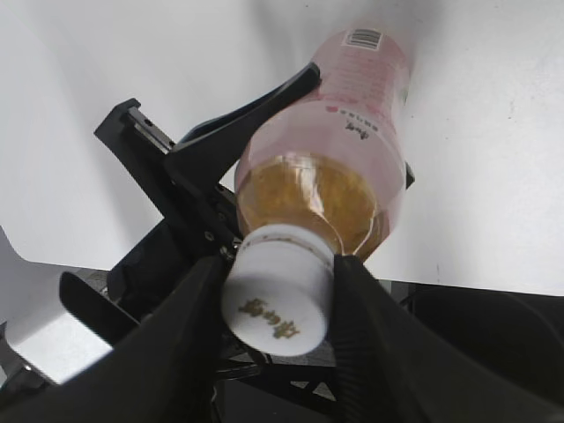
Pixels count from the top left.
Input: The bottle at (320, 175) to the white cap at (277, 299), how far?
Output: They're about 4.3 cm apart.
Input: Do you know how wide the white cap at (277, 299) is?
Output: Probably around 2.6 cm.
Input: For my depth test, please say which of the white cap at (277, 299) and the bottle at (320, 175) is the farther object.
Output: The bottle is the more distant one.
